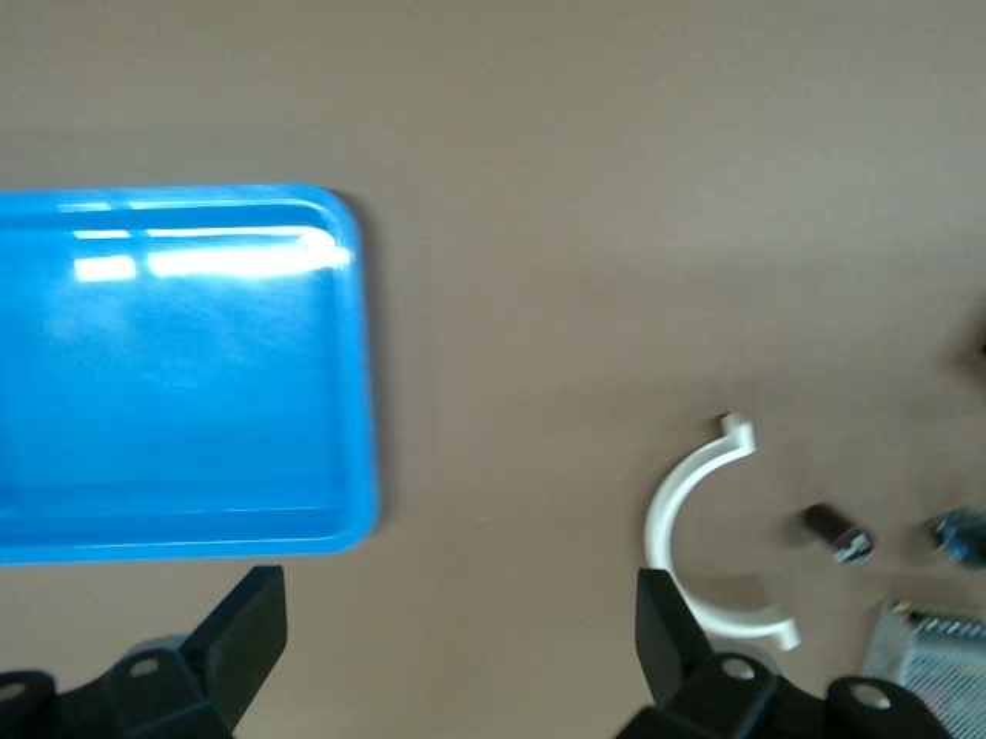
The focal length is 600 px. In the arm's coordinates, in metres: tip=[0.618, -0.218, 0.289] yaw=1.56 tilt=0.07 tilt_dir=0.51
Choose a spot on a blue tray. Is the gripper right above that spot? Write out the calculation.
Blue tray: at (187, 373)
Going straight down, the gripper lands at: (470, 401)
Offset right in the picture: about -0.209 m
Offset up in the picture: about 0.027 m
Picture right, in the arm's axes = (cos(yaw), sin(yaw)) = (cos(1.56), sin(1.56)) = (0.011, 1.000)
Picture up, in the arm's axes = (-sin(yaw), cos(yaw)) = (-1.000, 0.011)
Move = offset right * picture right + offset up * picture up = -0.209 * (0.011, 1.000) + 0.027 * (-1.000, 0.011) = (-0.029, -0.209) m
Target = tip + move = (0.618, -0.218) + (-0.029, -0.209) = (0.589, -0.427) m
Length of the move = sqrt((-0.029)^2 + (-0.209)^2) = 0.211 m
Lined up (within 0.02 m)? 0.211 >= 0.02, so no
